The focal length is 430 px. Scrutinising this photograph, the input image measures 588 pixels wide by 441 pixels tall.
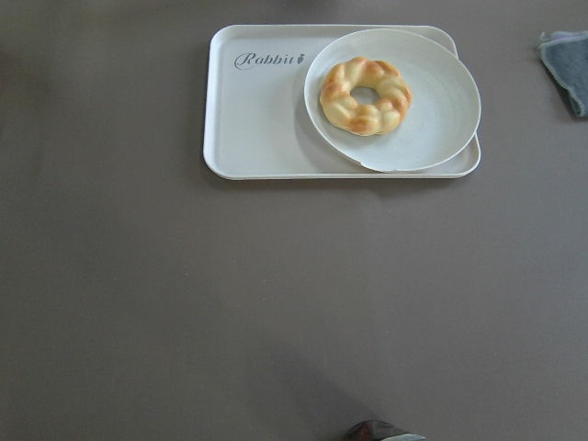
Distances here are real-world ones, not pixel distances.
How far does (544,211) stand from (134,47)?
1.765 ft

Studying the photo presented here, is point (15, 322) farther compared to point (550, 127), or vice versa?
point (550, 127)

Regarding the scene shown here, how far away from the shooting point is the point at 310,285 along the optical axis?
0.427 m

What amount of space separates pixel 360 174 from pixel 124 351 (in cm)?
29.9

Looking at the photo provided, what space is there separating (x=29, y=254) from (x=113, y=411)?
0.182 m

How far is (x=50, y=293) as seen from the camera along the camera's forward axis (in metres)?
0.414

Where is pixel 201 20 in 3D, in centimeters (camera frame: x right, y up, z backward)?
(-12.6, 27.6, -58.2)

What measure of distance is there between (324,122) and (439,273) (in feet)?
0.699

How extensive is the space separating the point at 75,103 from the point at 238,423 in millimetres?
410

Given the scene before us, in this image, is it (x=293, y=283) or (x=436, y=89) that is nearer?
(x=293, y=283)

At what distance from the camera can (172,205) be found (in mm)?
460

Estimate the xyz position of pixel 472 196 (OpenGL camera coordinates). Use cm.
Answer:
(20.0, 3.0, -47.9)

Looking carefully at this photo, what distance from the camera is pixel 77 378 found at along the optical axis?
1.253 ft

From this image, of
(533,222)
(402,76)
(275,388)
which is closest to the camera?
(275,388)

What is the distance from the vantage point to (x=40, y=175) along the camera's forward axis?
1.541ft

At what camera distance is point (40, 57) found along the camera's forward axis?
54.4 cm

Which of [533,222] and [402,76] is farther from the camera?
[402,76]

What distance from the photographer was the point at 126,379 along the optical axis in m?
0.383

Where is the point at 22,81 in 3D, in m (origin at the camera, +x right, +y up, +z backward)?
(-0.337, 0.176, -0.527)

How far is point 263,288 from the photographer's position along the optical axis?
1.392ft

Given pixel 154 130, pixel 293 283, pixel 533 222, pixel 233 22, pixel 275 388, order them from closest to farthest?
pixel 275 388 → pixel 293 283 → pixel 533 222 → pixel 154 130 → pixel 233 22

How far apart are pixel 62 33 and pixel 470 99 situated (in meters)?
0.530

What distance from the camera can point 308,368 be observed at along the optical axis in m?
0.393
